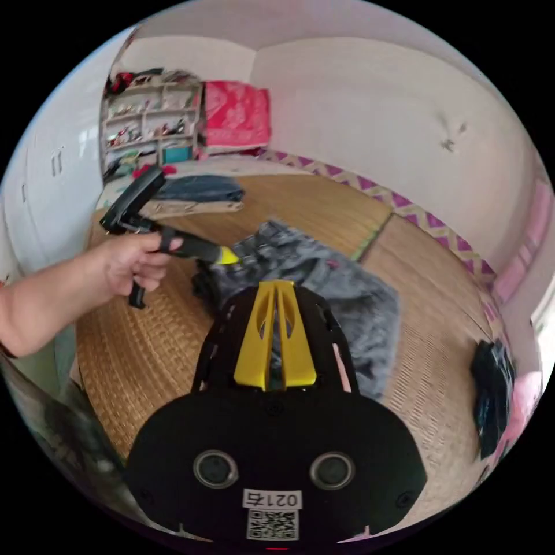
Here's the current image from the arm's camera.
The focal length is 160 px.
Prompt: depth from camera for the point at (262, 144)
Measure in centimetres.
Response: 199.3 cm

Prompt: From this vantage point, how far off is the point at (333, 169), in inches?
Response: 67.3 in

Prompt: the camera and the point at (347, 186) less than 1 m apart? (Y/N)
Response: N

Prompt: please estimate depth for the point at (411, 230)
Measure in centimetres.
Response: 110.3 cm

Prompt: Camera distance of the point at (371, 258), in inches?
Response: 23.2 in

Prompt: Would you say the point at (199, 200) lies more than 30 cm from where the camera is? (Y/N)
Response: Y

